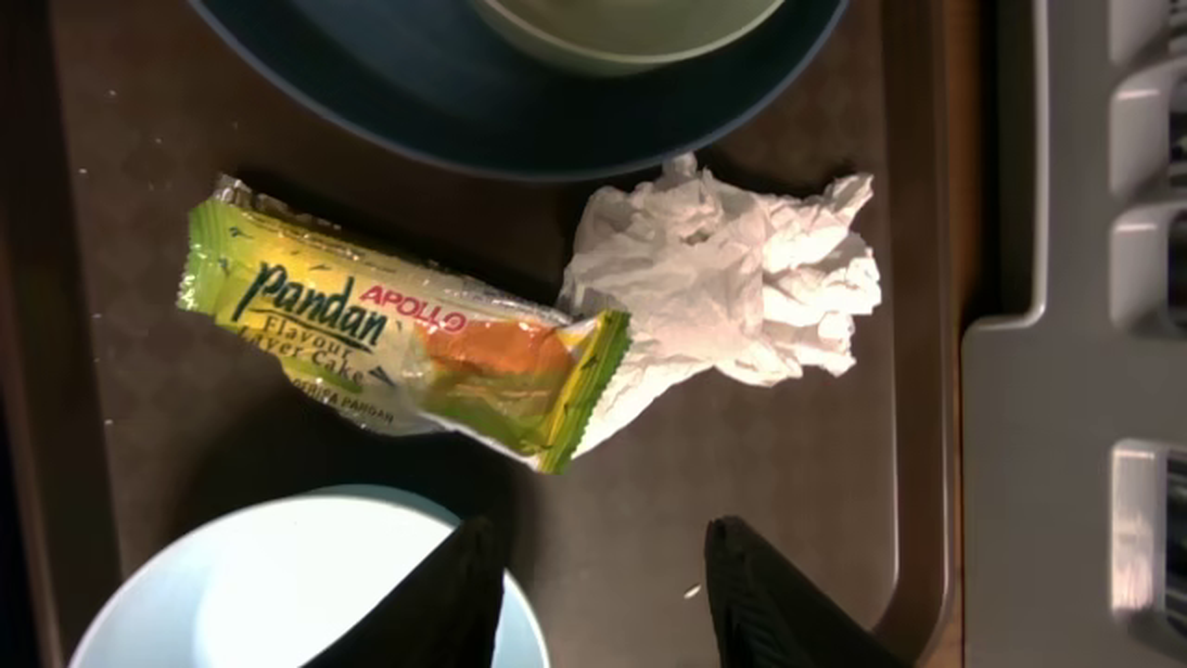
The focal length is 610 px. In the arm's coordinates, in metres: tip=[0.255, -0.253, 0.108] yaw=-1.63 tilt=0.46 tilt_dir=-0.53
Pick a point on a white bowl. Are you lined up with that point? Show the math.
White bowl: pixel (253, 592)
Going straight down, the gripper lands at: (526, 430)
Gap right in the picture ≈ -0.086 m
Gap up in the picture ≈ -0.055 m
Picture right, in the arm's axes = (cos(yaw), sin(yaw)) = (cos(-1.63), sin(-1.63)) = (-0.059, -0.998)
Picture up, in the arm's axes = (-sin(yaw), cos(yaw)) = (0.998, -0.059)
Move = gap right * picture right + gap up * picture up = -0.086 * (-0.059, -0.998) + (-0.055) * (0.998, -0.059) = (-0.050, 0.089) m
New position = tip + move = (0.255, -0.253) + (-0.050, 0.089) = (0.205, -0.164) m
Length of the move = sqrt((-0.050)^2 + 0.089^2) = 0.102 m
Lined up (within 0.02 m)? 0.102 >= 0.02, so no
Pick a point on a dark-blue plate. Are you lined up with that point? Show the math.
Dark-blue plate: pixel (397, 65)
Going straight down, the gripper lands at: (526, 430)
Gap right in the picture ≈ -0.040 m
Gap up in the picture ≈ 0.114 m
Picture right, in the arm's axes = (cos(yaw), sin(yaw)) = (cos(-1.63), sin(-1.63)) = (-0.059, -0.998)
Picture up, in the arm's axes = (-sin(yaw), cos(yaw)) = (0.998, -0.059)
Move = gap right * picture right + gap up * picture up = -0.040 * (-0.059, -0.998) + 0.114 * (0.998, -0.059) = (0.116, 0.033) m
New position = tip + move = (0.255, -0.253) + (0.116, 0.033) = (0.371, -0.220) m
Length of the move = sqrt(0.116^2 + 0.033^2) = 0.121 m
Lined up (within 0.02 m)? 0.121 >= 0.02, so no
